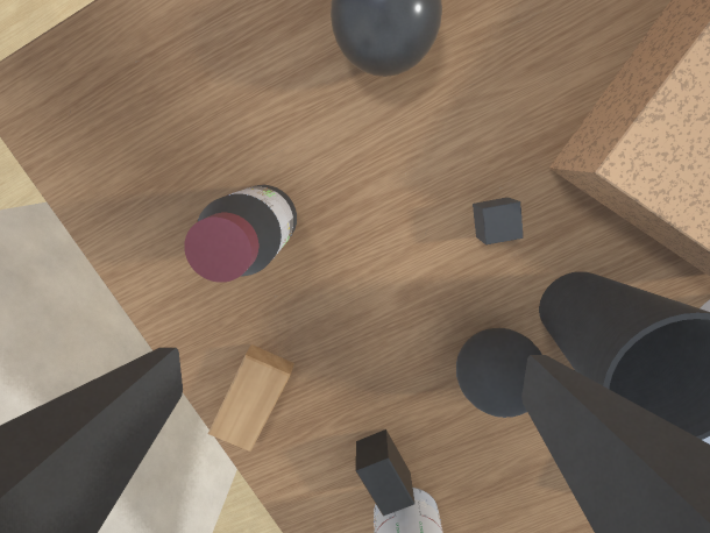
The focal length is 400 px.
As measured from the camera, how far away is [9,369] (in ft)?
1.575

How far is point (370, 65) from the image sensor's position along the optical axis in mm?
202

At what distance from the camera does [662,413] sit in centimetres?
21.0

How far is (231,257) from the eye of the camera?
0.178m

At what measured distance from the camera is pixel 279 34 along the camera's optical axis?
9.17 inches

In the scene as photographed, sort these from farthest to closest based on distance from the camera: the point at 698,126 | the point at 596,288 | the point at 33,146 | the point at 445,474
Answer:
1. the point at 445,474
2. the point at 33,146
3. the point at 596,288
4. the point at 698,126

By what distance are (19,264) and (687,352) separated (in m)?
0.728

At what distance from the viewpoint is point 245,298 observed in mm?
281

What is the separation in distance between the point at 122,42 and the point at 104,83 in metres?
0.027

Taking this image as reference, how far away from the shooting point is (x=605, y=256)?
268 mm

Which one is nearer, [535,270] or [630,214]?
[630,214]

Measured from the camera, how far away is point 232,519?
56.80 inches

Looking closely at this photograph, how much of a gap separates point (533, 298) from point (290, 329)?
17.3 cm

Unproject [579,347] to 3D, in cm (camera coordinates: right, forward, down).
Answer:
(12.1, 21.4, 4.4)

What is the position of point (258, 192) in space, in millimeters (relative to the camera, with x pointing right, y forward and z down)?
(-54, 221, -41)

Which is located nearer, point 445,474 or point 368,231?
point 368,231

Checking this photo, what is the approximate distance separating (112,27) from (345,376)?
0.878 ft
